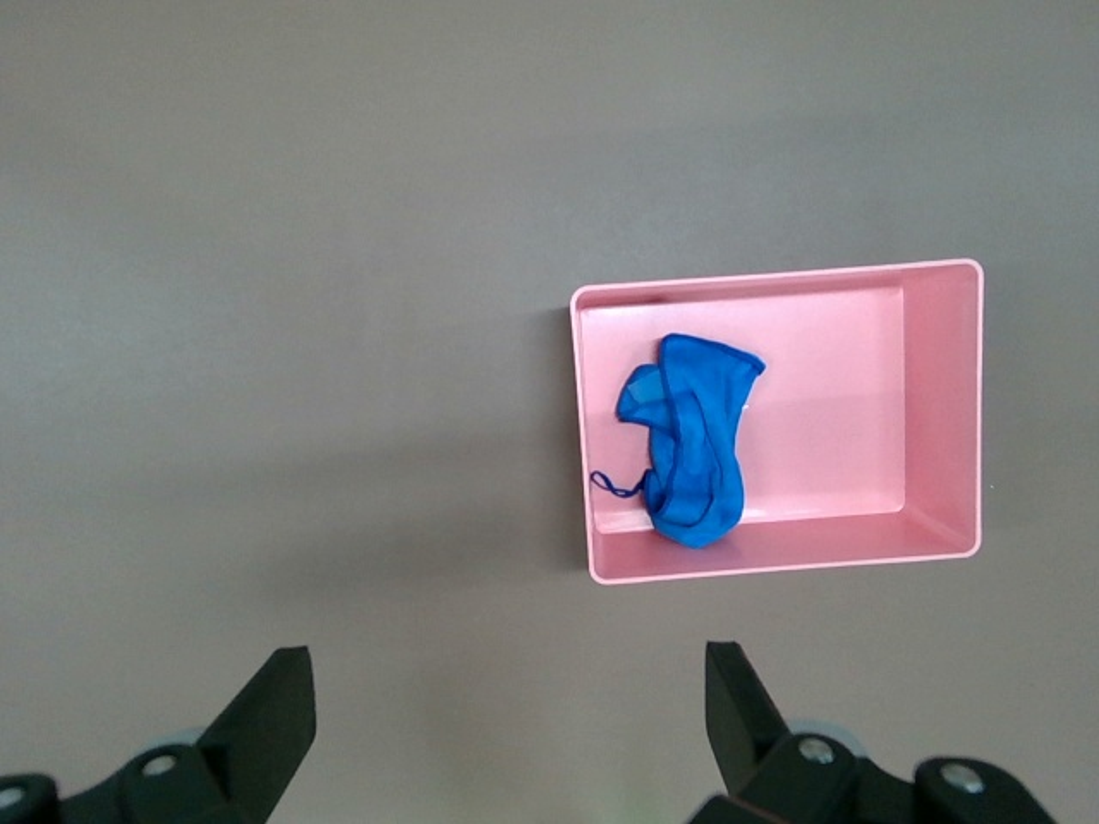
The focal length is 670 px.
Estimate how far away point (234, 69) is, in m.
0.58
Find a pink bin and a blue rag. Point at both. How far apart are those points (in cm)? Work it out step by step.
Pink bin: pixel (861, 424), depth: about 62.2 cm
Blue rag: pixel (689, 395), depth: about 59.1 cm
Gap in the image plane: about 17.1 cm
Depth gap = 62.2 - 59.1 = 3.1 cm
Straight-line distance = sqrt(gap in the image plane^2 + depth gap^2) = sqrt(17.1^2 + 3.1^2) = 17.4 cm
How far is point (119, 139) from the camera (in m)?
0.59
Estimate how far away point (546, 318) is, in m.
0.61
